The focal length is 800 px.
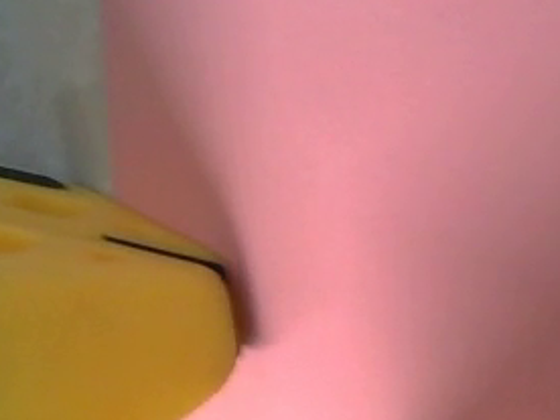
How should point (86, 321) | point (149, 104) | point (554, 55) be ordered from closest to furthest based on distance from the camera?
point (554, 55), point (86, 321), point (149, 104)

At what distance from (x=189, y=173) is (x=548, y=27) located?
0.057 metres

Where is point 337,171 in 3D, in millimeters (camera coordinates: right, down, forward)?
(6, -4, 88)

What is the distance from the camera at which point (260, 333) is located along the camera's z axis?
0.106 m

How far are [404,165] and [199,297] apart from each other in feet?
0.115

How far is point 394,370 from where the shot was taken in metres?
0.088

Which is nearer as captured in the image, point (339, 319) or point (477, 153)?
point (477, 153)

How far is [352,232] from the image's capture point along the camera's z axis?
0.088 meters

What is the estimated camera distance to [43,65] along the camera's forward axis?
0.133m

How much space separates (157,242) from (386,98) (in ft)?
0.149

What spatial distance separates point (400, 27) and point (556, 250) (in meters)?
0.026

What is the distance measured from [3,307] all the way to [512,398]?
53mm

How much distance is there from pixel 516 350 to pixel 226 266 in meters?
0.046

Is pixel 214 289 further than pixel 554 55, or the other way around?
pixel 214 289

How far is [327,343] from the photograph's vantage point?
3.78 inches

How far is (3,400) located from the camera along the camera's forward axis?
0.288 feet

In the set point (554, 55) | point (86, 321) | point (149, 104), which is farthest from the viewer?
point (149, 104)

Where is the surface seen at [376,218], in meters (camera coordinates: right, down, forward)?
(0.010, 0.001, 0.085)

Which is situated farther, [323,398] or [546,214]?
[323,398]

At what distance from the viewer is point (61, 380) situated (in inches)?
3.59

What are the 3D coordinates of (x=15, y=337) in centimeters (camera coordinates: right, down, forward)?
(-2.7, 1.3, 8.7)

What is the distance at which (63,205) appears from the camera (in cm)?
12.2

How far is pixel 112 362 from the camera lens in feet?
0.312
